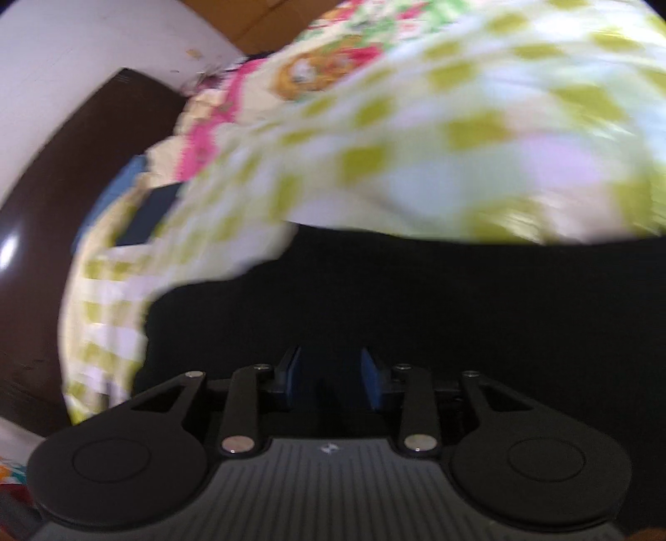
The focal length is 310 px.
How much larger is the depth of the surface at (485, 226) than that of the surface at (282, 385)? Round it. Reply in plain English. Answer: Roughly 3 inches farther from the camera.
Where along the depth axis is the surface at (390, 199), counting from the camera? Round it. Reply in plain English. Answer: I'd say 9 inches.
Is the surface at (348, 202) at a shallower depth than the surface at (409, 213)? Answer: no
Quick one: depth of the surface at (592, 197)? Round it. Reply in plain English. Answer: The depth is 5 inches.
